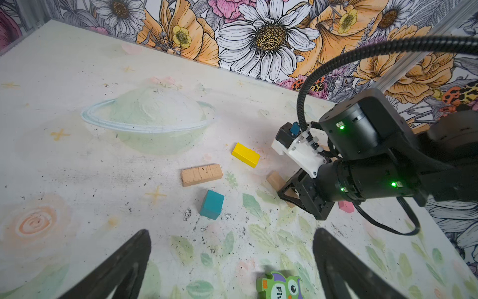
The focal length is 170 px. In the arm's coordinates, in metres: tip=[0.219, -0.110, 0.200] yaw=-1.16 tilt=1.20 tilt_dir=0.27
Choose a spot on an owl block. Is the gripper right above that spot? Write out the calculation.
Owl block: pixel (279, 286)
Spot straight below the gripper: (183, 276)
Error right in the image ≈ 0.138 m
Error up in the image ≈ -0.010 m
Image right, in the arm's axes = (cos(yaw), sin(yaw)) = (cos(-1.16), sin(-1.16)) = (0.399, -0.917)
Image up, in the arm's axes = (-sin(yaw), cos(yaw)) = (0.917, 0.399)
Move = error right × image right + error up × image up = 0.138 × (0.399, -0.917) + (-0.010) × (0.917, 0.399) = (0.046, -0.131) m
New position = tip + move = (0.219, -0.110) + (0.046, -0.131) = (0.265, -0.241) m
Distance to move = √(0.046² + (-0.131)²) = 0.139 m
Lined up (within 0.02 m)? 0.139 ≥ 0.02, so no
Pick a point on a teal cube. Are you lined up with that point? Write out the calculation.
Teal cube: pixel (211, 204)
Spot straight below the gripper: (183, 276)
Error right in the image ≈ 0.025 m
Error up in the image ≈ 0.084 m
Image right, in the arm's axes = (cos(yaw), sin(yaw)) = (cos(-1.16), sin(-1.16)) = (0.399, -0.917)
Image up, in the arm's axes = (-sin(yaw), cos(yaw)) = (0.917, 0.399)
Move = error right × image right + error up × image up = 0.025 × (0.399, -0.917) + 0.084 × (0.917, 0.399) = (0.087, 0.011) m
New position = tip + move = (0.219, -0.110) + (0.087, 0.011) = (0.306, -0.099) m
Distance to move = √(0.087² + 0.011²) = 0.088 m
Lined up (within 0.02 m)? 0.088 ≥ 0.02, so no
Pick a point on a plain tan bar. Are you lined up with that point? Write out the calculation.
Plain tan bar: pixel (275, 180)
Spot straight below the gripper: (183, 276)
Error right in the image ≈ 0.174 m
Error up in the image ≈ 0.167 m
Image right, in the arm's axes = (cos(yaw), sin(yaw)) = (cos(-1.16), sin(-1.16)) = (0.399, -0.917)
Image up, in the arm's axes = (-sin(yaw), cos(yaw)) = (0.917, 0.399)
Move = error right × image right + error up × image up = 0.174 × (0.399, -0.917) + 0.167 × (0.917, 0.399) = (0.223, -0.093) m
New position = tip + move = (0.219, -0.110) + (0.223, -0.093) = (0.442, -0.203) m
Distance to move = √(0.223² + (-0.093)²) = 0.242 m
Lined up (within 0.02 m)? 0.242 ≥ 0.02, so no
